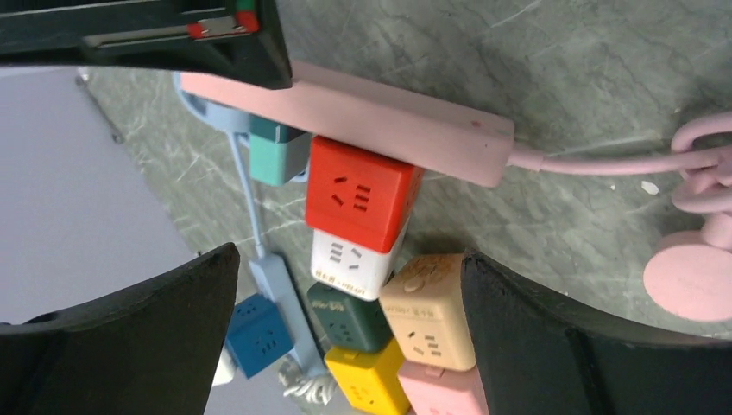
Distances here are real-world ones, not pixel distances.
Q: What is the Euclidean distance between the spot at pixel (451,61) and the spot at pixel (426,59)? Use a full sentence.
A: Going straight from the spot at pixel (451,61) to the spot at pixel (426,59) covers 1.7 centimetres.
Q: Give the 3D distance separating the spot at pixel (491,264) and the spot at pixel (239,226). Use a full sentence.
A: The direct distance between the spot at pixel (491,264) and the spot at pixel (239,226) works out to 39.9 centimetres.
Q: Along the camera's depth axis, how much farther is the spot at pixel (451,61) than the spot at pixel (491,264)? Use a full sentence.
A: From the viewpoint, the spot at pixel (451,61) is farther than the spot at pixel (491,264) by approximately 9.9 centimetres.
Q: Estimate, in the real 3D scene, the distance from the spot at pixel (497,128) to the spot at pixel (176,227). Use a full sentence.
A: Measured in 3D, the distance from the spot at pixel (497,128) to the spot at pixel (176,227) is 56.7 centimetres.
